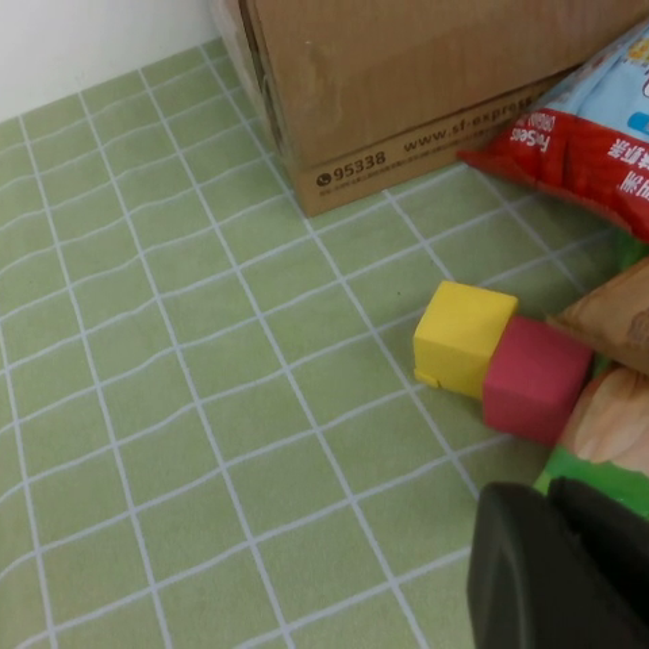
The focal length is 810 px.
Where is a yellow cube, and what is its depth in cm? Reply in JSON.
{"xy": [460, 337], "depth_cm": 36.1}
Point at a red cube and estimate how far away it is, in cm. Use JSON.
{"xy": [534, 377], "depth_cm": 33.9}
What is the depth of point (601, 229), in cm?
42.1
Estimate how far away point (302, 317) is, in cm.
44.0
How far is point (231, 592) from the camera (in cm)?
35.6
